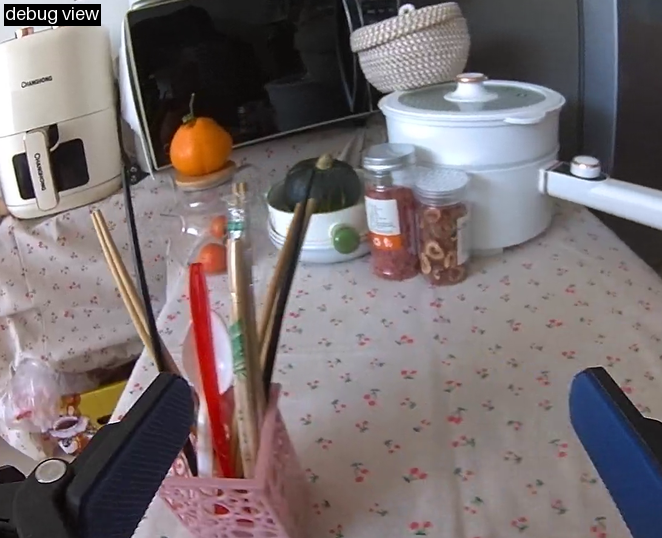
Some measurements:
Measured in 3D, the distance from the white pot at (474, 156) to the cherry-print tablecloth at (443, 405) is 267 mm.
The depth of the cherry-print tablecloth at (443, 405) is 358 mm.
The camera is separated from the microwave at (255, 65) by 639 mm.
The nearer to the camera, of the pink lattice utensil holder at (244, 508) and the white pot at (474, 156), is the pink lattice utensil holder.
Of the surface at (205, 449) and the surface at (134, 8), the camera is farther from the surface at (134, 8).
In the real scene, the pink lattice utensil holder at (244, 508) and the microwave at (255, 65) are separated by 609 mm, point to point.
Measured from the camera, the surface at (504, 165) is 465 mm away.
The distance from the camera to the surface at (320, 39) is 663 mm.
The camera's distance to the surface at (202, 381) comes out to 258 mm.
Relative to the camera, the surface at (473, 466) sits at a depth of 300 mm.
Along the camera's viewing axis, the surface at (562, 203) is 614 mm out.
